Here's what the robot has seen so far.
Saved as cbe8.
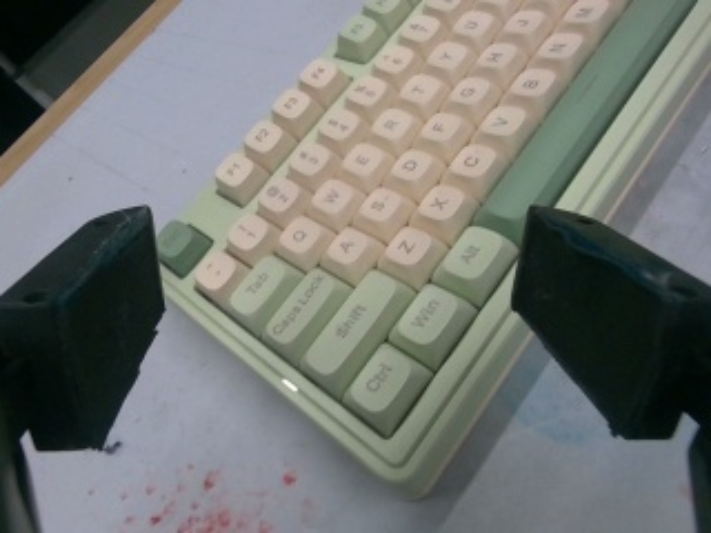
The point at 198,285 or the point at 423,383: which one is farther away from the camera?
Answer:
The point at 198,285.
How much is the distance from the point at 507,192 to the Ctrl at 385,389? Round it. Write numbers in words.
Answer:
Seven centimetres.
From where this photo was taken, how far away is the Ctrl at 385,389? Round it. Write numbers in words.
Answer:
Fourteen centimetres.
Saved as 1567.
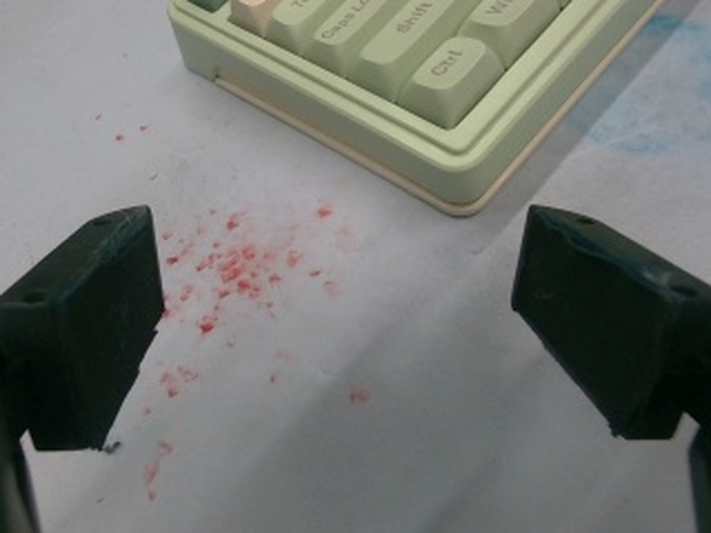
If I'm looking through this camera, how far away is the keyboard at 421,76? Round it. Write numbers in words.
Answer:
Twelve centimetres.
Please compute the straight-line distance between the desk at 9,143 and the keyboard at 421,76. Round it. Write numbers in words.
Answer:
Twenty-one centimetres.
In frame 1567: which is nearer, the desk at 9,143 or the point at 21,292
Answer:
The point at 21,292.
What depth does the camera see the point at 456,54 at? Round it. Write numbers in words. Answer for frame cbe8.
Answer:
Nineteen centimetres.
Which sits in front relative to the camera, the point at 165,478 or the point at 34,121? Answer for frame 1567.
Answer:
The point at 165,478.
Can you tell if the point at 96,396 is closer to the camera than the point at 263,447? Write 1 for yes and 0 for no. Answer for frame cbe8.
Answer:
1
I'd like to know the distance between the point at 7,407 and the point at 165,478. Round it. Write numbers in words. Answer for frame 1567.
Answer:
Eight centimetres.
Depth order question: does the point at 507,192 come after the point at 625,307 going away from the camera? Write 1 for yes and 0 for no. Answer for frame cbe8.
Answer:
1
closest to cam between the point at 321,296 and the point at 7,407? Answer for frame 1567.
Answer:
The point at 7,407.
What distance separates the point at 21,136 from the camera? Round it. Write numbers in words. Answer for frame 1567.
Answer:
Twenty-two centimetres.
